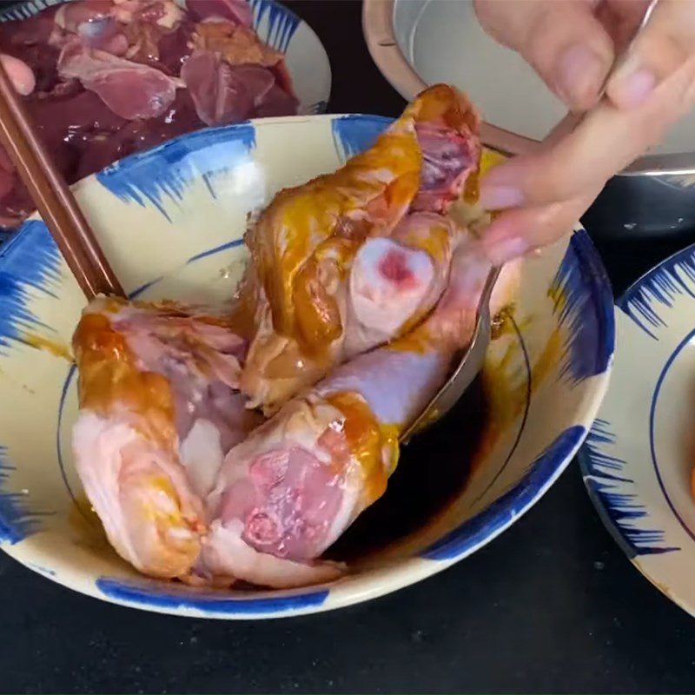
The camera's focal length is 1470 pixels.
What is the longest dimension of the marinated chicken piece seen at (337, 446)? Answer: About 12.1 centimeters
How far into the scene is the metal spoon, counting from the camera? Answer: About 45.8 centimeters
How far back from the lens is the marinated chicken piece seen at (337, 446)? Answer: About 41.1 centimeters
